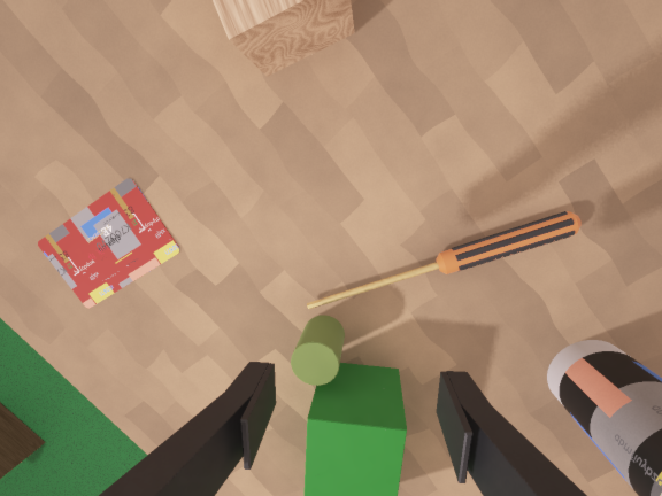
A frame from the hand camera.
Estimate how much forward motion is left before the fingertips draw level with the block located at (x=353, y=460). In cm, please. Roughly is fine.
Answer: Around 4 cm.
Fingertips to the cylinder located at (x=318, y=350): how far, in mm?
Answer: Around 62 mm.
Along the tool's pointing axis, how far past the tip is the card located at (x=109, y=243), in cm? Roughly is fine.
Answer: Around 10 cm.
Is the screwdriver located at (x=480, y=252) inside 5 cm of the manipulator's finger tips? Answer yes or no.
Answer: No.
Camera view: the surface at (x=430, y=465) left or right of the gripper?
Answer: Right.
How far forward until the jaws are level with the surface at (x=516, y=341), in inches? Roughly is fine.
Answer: Around 4 in.
